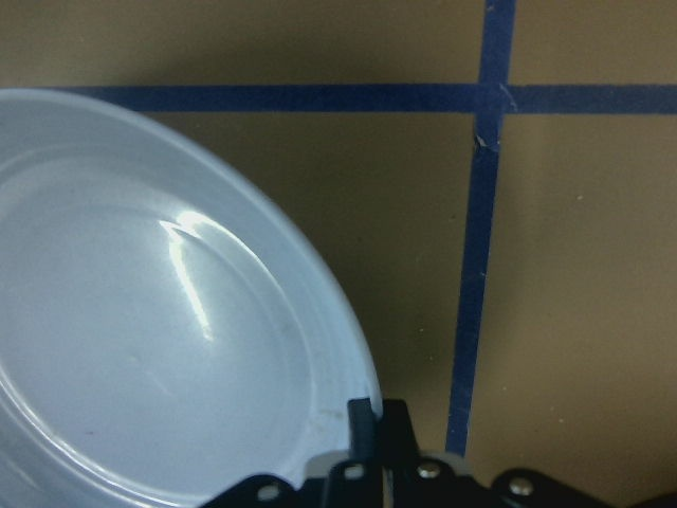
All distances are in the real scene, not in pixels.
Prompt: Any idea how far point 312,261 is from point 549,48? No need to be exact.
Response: Around 4 in.

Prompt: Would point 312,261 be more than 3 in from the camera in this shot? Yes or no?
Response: Yes.

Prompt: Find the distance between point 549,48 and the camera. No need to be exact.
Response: Around 6 in.

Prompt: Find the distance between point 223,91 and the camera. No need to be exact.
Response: Around 7 in.

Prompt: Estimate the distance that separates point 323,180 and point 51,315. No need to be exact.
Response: Around 5 in.

